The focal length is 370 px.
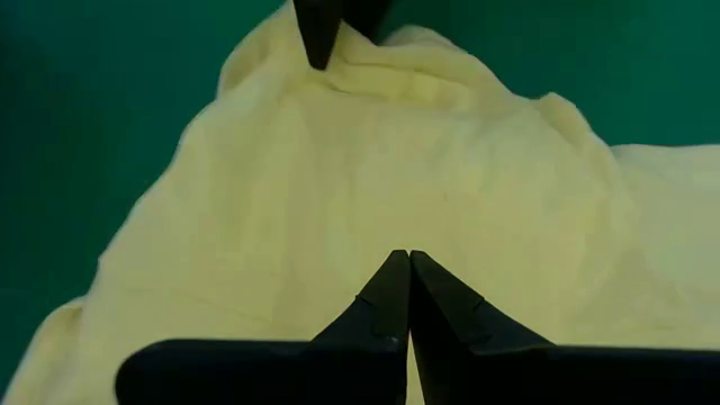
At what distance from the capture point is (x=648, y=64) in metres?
0.238

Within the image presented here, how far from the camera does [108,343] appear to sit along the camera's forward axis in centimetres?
16.5

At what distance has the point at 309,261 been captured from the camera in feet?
0.603

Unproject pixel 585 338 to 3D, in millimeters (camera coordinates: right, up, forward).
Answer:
(106, -63, 172)

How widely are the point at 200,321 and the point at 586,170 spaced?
0.216 m

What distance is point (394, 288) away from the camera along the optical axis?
7.9cm

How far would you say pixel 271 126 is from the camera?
0.672 feet

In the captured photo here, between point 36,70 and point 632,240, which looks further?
point 36,70

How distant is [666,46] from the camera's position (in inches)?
9.58

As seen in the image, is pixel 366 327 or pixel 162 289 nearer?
pixel 366 327

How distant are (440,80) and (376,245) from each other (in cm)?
11.1

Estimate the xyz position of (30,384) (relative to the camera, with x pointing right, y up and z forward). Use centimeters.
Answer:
(-15.6, -8.4, 17.0)

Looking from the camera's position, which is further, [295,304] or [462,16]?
[462,16]

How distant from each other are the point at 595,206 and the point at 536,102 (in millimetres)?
71

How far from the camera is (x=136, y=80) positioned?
26.2cm

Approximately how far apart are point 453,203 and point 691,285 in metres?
0.121

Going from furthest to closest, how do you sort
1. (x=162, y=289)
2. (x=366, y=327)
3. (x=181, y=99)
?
1. (x=181, y=99)
2. (x=162, y=289)
3. (x=366, y=327)

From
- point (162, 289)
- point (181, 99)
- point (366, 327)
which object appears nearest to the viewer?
point (366, 327)

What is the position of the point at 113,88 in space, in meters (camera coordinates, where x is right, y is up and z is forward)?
(-0.181, 0.085, 0.260)

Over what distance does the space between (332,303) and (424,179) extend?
80 mm

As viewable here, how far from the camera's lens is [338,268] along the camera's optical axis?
0.601 ft

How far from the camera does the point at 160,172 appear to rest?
226 millimetres

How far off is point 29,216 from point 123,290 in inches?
4.26
